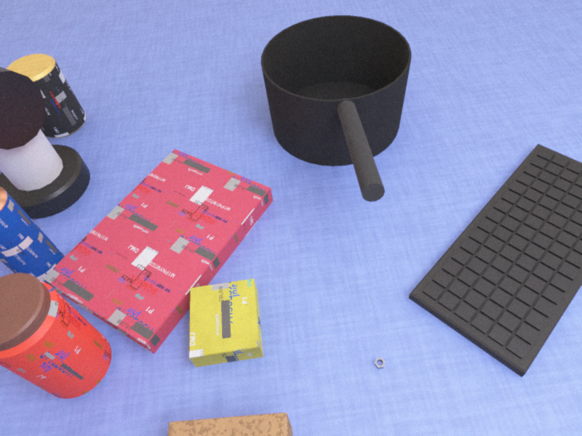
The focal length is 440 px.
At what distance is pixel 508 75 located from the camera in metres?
0.715

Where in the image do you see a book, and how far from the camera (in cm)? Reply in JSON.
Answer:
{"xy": [161, 246], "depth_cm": 53.3}

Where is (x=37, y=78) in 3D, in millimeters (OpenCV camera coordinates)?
(-362, -199, 633)

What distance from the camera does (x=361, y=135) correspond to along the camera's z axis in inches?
18.60

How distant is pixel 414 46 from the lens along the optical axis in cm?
78.8

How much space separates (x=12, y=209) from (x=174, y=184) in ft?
0.628

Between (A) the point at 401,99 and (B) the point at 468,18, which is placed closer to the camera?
(A) the point at 401,99

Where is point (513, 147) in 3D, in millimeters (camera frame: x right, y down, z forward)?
(310, -98, 618)

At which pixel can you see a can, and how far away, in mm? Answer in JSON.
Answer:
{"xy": [54, 94], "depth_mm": 662}

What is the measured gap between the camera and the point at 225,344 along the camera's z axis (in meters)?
0.448

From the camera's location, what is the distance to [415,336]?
467 mm

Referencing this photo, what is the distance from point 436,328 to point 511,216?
0.564 ft

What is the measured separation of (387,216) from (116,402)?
0.373m

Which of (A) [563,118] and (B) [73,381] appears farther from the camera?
(A) [563,118]

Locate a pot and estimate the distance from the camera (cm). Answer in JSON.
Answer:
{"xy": [337, 73], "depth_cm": 72.6}

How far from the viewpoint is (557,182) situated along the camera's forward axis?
1.813 ft

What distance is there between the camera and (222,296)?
48.1 centimetres

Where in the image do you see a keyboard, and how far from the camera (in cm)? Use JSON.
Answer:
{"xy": [513, 262], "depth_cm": 49.3}

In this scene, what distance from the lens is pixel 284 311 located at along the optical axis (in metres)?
0.496

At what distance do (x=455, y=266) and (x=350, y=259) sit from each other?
0.389 ft

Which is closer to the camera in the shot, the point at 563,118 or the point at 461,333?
the point at 461,333
